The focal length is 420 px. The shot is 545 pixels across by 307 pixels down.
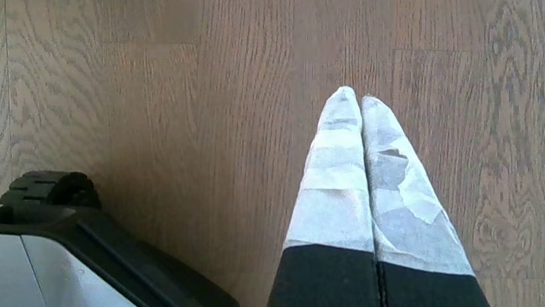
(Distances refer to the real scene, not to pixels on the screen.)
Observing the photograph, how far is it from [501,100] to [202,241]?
0.44 metres

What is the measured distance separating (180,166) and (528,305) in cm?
51.2

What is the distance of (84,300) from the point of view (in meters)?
0.41

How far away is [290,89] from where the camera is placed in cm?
54.6

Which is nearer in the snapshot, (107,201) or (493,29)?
(493,29)

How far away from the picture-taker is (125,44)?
0.56 m

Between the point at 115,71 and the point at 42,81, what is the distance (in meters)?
0.10

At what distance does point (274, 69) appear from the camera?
544mm

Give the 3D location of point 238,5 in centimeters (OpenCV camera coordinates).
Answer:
(-4.3, -18.9, 53.6)

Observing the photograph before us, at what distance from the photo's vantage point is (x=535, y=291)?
1.823ft

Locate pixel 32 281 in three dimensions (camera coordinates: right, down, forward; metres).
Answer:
(-0.214, 0.114, 0.408)

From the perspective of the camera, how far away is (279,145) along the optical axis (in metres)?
0.56

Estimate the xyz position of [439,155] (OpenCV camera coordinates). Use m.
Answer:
(0.218, 0.003, 0.537)

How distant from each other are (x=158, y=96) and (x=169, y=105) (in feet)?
0.06

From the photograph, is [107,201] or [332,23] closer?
[332,23]

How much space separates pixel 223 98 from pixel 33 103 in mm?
251

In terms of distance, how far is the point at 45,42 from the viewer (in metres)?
0.57

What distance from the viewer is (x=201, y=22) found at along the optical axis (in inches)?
21.42

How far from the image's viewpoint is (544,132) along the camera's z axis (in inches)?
20.43

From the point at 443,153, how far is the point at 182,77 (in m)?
0.35

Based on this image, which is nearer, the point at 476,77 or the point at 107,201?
the point at 476,77
